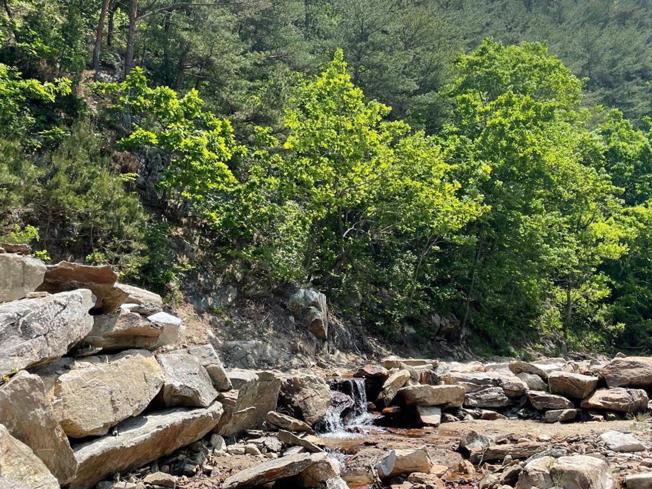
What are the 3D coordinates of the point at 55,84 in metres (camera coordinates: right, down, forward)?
(-7.89, -4.70, 18.54)

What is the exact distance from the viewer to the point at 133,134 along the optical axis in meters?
17.1

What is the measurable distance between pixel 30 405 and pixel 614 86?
58413mm

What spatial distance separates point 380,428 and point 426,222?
9.59m

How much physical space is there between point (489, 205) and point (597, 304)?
38.0 ft

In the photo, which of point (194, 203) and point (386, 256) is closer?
point (194, 203)

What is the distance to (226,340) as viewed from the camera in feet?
57.6

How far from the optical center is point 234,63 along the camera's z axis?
22626 millimetres

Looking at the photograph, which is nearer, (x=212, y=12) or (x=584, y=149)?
(x=212, y=12)

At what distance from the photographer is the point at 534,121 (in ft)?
91.3

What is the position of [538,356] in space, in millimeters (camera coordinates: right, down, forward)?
(9041, 4769, 27001)

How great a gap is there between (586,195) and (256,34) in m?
16.6

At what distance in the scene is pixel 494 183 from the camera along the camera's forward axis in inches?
1028

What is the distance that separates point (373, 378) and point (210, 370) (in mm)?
5369

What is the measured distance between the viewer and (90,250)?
16392mm

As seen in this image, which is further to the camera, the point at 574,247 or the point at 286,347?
the point at 574,247

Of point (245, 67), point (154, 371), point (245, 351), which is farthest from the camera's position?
point (245, 67)

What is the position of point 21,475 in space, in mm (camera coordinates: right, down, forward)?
(-2850, 2154, 6245)

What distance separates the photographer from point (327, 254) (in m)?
21.5

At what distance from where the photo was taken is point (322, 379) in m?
14.5

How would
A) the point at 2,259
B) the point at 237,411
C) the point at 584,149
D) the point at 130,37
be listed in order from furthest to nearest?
1. the point at 584,149
2. the point at 130,37
3. the point at 237,411
4. the point at 2,259

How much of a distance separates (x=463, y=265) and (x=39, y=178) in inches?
630

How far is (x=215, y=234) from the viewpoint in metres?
20.2
